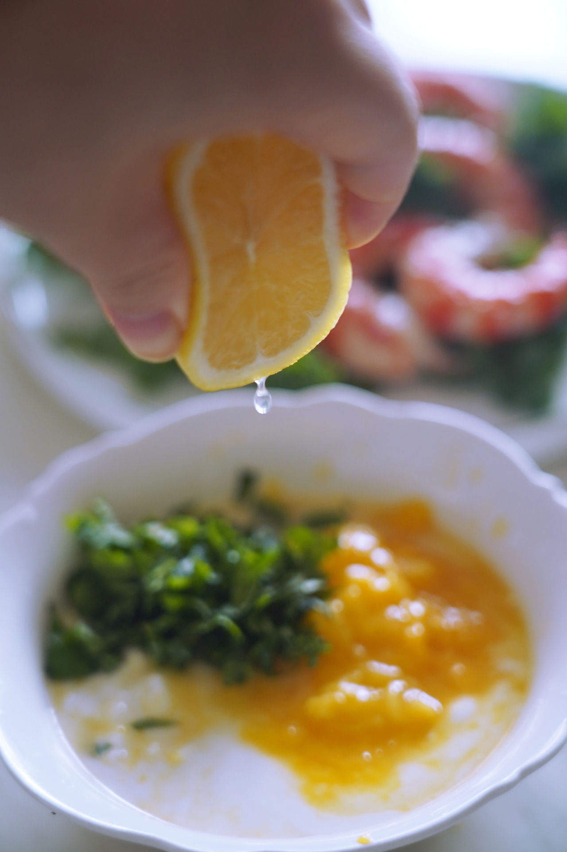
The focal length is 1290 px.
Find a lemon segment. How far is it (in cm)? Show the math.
Pixel: (258, 255)
Edges: (252, 380), (262, 135)
Apparent size = √((262 - 252)² + (380 - 135)²) = 245 px
Physical size ≈ 5.5 cm
Distance from the camera = focal length · physical size / apparent size = 1290 · 5.5 / 245 = 29.0 cm
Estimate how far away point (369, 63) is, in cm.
25.1
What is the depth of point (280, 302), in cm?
29.6
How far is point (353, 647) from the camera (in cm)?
35.4
